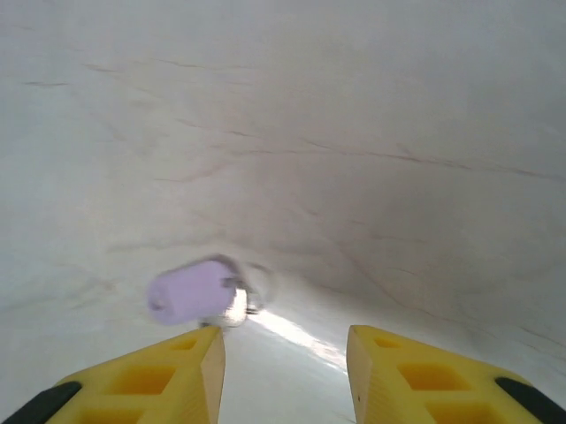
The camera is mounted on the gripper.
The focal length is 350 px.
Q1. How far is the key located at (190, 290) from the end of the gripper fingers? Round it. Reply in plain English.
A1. Around 3 in to the key located at (190, 290).

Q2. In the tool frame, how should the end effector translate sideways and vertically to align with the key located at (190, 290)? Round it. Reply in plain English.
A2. Go 2 in left and 1 in down.

